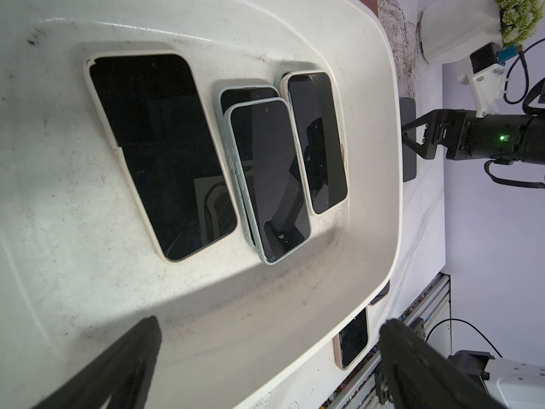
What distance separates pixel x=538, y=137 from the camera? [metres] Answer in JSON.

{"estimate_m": 0.276}

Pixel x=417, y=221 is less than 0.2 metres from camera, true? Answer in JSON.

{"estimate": false}

